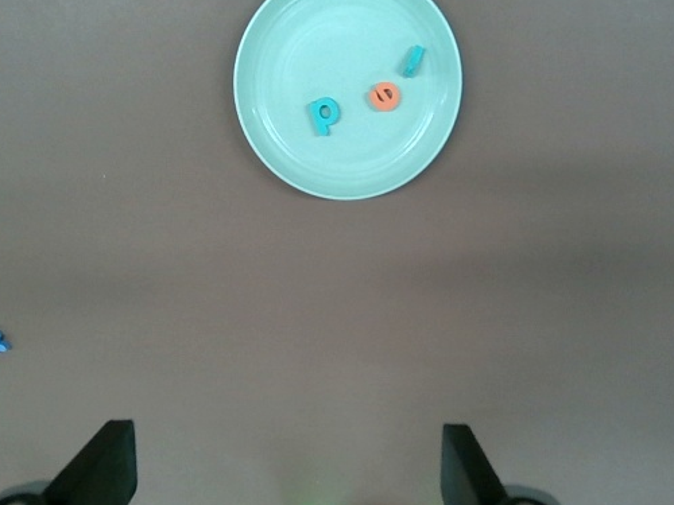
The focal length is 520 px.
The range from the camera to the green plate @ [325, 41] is 457 mm.
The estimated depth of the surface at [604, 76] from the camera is 470 mm.
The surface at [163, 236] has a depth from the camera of 528 mm.
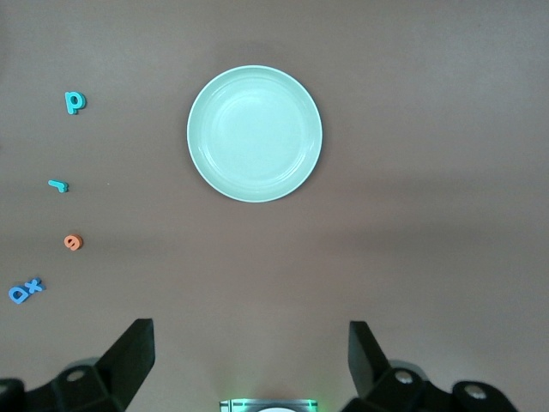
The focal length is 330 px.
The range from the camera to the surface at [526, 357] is 628 mm.
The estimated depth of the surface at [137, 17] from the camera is 465 mm.
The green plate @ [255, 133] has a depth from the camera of 507 mm.
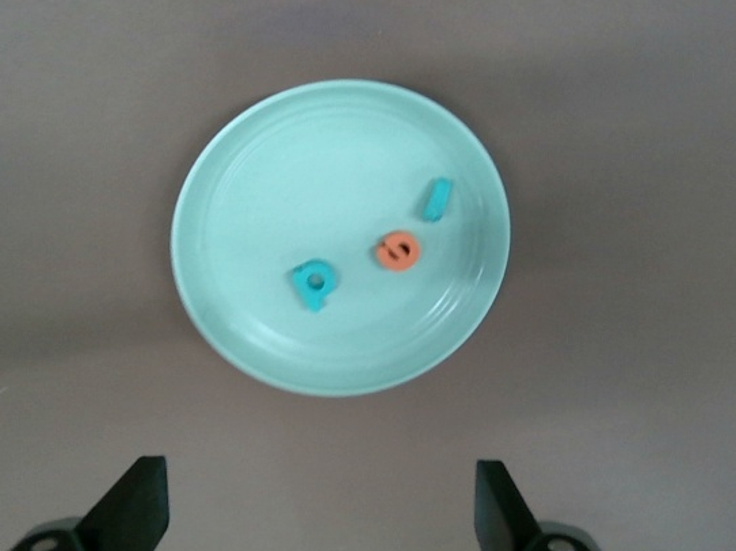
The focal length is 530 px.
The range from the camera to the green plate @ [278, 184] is 307 mm.
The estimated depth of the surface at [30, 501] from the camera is 388 mm.
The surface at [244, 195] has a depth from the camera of 305 mm.
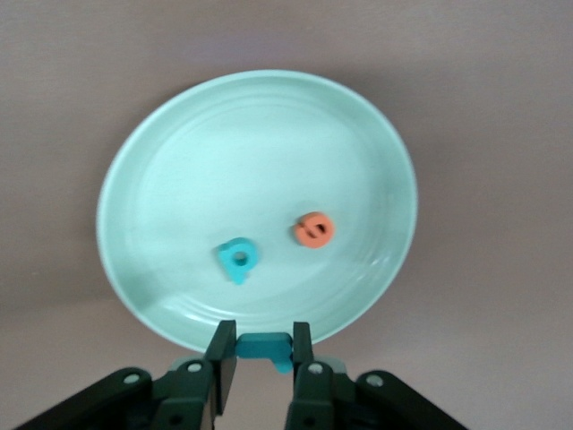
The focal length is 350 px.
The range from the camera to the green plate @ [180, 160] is 204 mm.
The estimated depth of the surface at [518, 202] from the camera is 282 mm.
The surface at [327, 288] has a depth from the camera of 266 mm.
